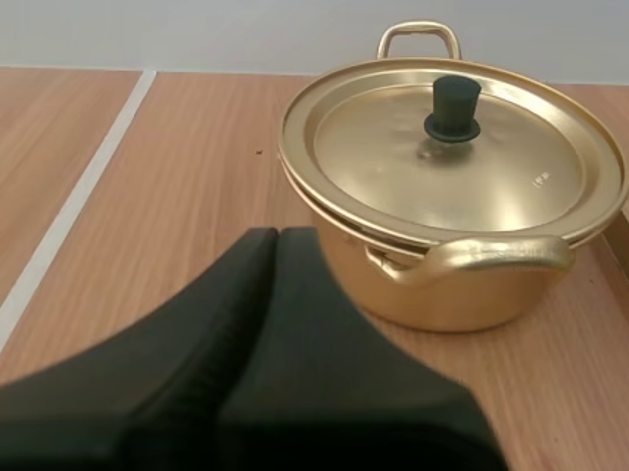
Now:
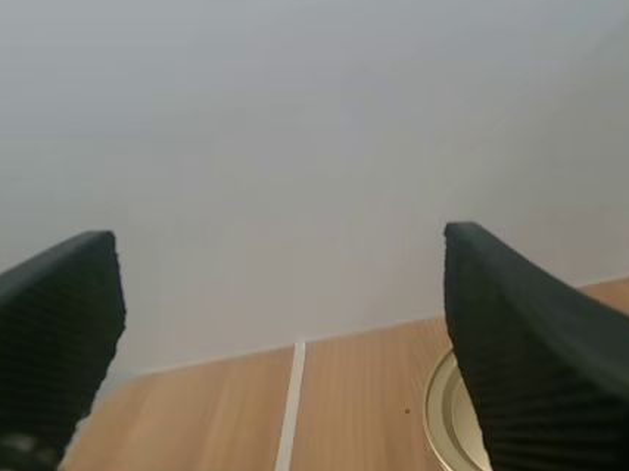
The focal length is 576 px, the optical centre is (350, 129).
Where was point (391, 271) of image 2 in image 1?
[279, 5]
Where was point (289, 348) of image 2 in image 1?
[135, 72]
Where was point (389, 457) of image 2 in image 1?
[225, 187]
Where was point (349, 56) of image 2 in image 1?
out of view
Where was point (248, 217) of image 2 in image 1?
out of view
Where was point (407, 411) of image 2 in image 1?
[259, 150]
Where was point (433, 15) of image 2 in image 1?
out of view
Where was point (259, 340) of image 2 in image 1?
[101, 54]
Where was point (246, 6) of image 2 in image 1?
out of view
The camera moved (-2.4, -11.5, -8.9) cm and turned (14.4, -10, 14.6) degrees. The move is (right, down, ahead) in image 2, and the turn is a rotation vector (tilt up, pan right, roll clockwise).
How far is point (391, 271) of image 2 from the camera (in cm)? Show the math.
In image 1: (279, 5)
Lens distortion: small
Without the rotation = (279, 5) rotated by (-14.4, 10, -14.6) degrees = (370, 159)
Shift in y = 159 - 271 = -112 px
Pixels from centre = 159 - 129 = 30 px
Depth = (focal length · move down - pixels from centre · move ahead) / shift = (576 · (-11.5) - 30 · (-8.9)) / (-112) = (-6624 - (-267)) / (-112) = -6357 / (-112) = 56.8 cm
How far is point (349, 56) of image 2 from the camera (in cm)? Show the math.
In image 1: out of view, so can't triangulate
Estimated depth ≈ 49.6 cm
